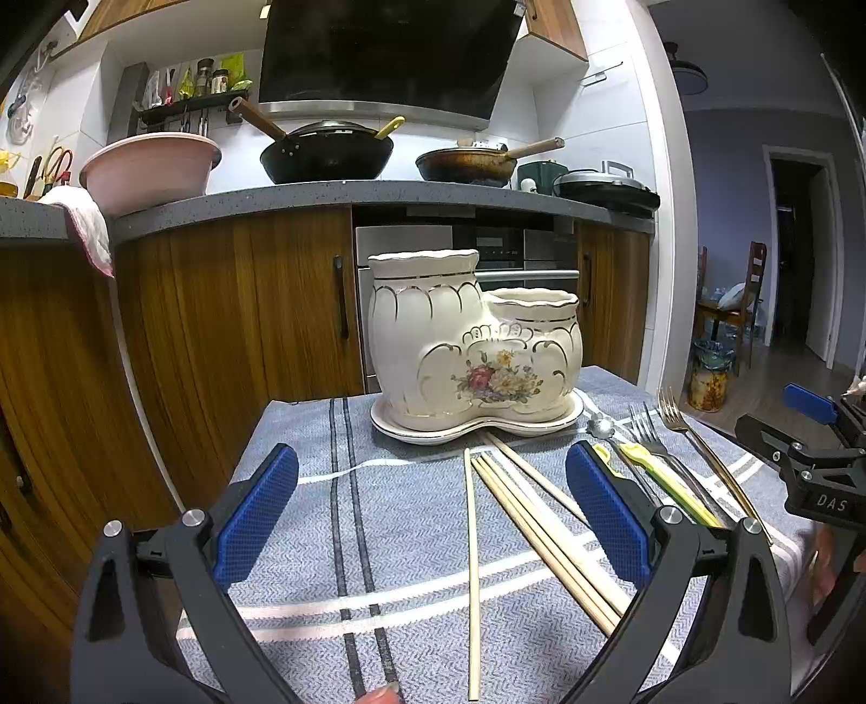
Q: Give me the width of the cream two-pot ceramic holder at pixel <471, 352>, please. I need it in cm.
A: 16.4 cm.
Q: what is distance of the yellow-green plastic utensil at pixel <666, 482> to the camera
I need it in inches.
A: 7.2 in.
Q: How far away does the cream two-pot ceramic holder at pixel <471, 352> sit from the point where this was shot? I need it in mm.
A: 234 mm.
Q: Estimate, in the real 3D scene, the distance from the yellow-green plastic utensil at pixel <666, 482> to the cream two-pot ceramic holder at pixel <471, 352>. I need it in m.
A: 0.177 m.
